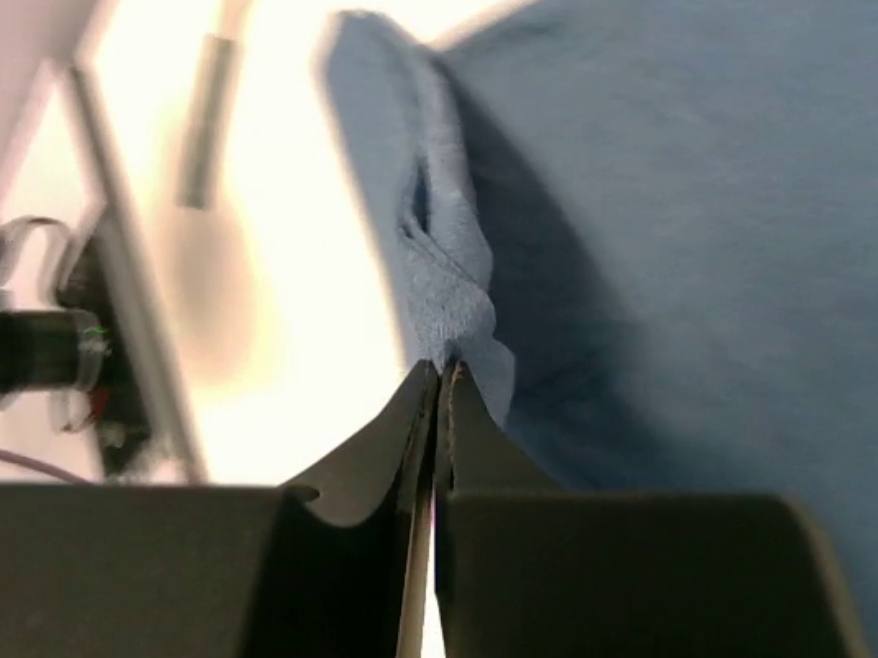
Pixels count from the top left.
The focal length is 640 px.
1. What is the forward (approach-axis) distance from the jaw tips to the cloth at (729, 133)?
Around 0.105 meters.
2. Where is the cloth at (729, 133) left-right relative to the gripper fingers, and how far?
0.096 meters right.
